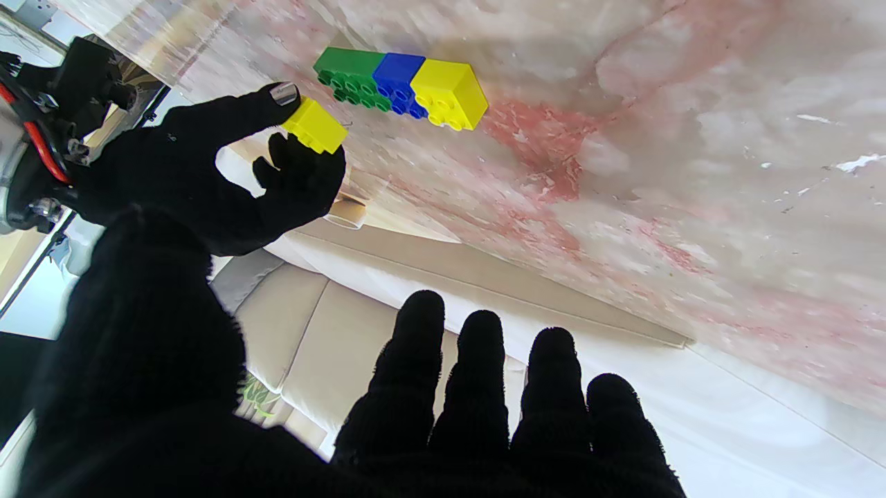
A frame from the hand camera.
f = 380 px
The yellow brick at (444,84) is roughly 33 millimeters across.
The image puts the green brick at (346,66) at a depth of 242 millimeters.
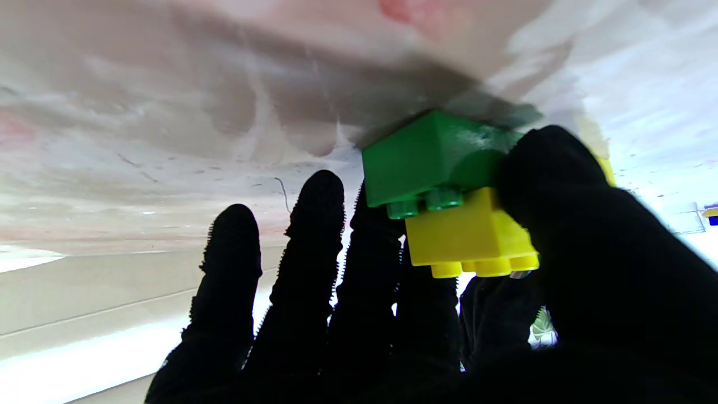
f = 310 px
The green brick at (435,161) is roughly 23 millimeters across.
The image puts the green brick at (435,161) at a depth of 74 millimeters.
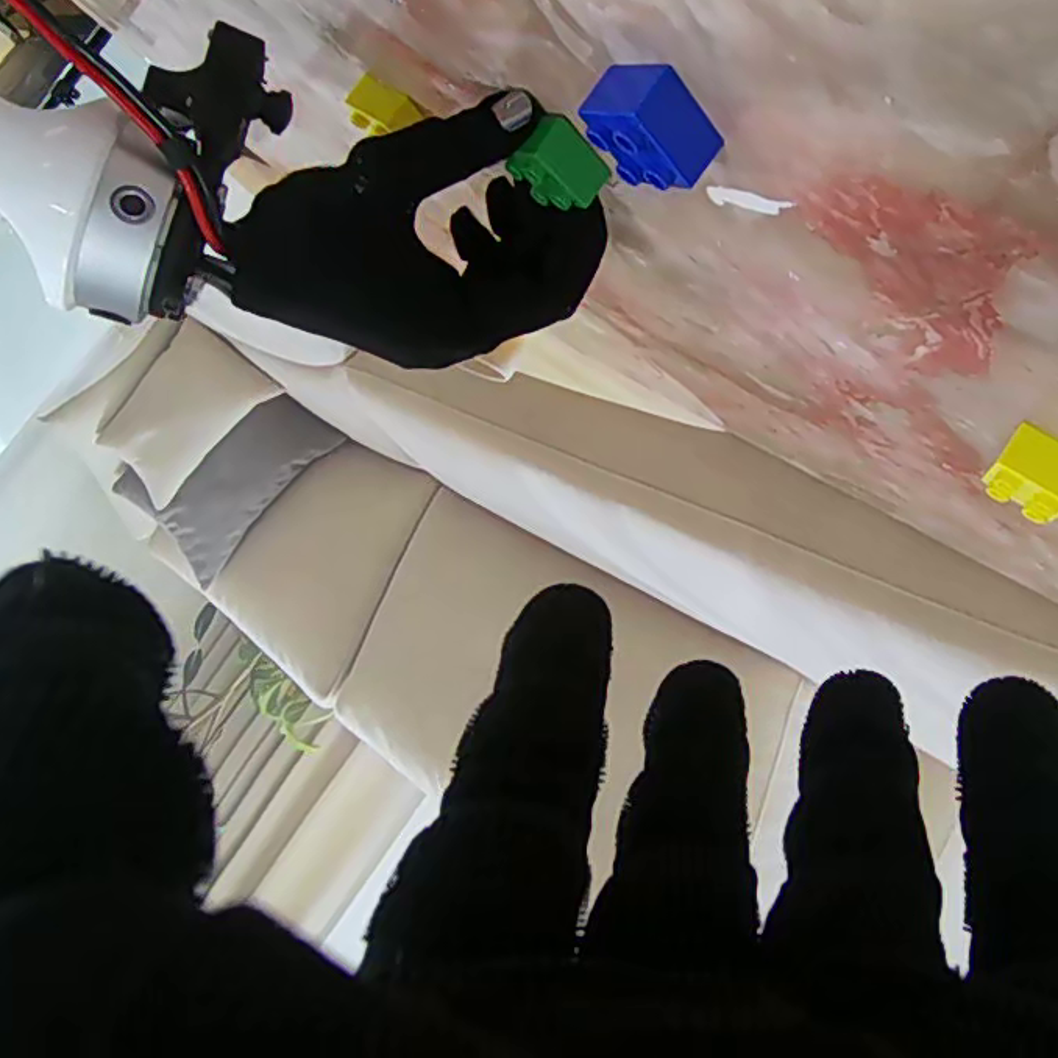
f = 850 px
The blue brick at (643,116) is roughly 29 millimeters across.
The image puts the green brick at (559,166) at a depth of 307 millimeters.
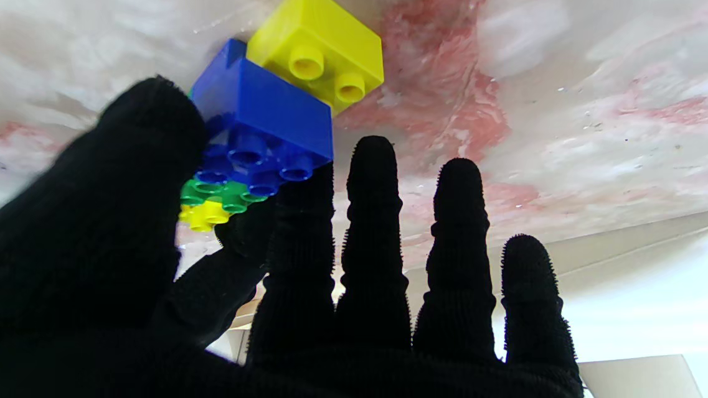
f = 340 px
The image puts the blue brick at (269,123) at a depth of 92 millimeters.
